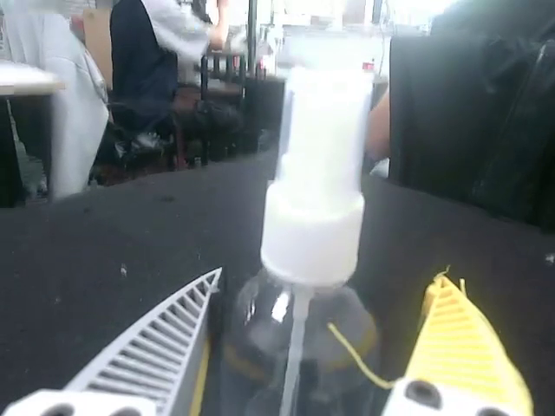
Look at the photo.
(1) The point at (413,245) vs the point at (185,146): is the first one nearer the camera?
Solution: yes
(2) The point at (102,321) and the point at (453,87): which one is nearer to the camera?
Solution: the point at (102,321)
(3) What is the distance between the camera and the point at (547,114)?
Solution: 411mm
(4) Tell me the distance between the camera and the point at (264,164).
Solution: 511mm
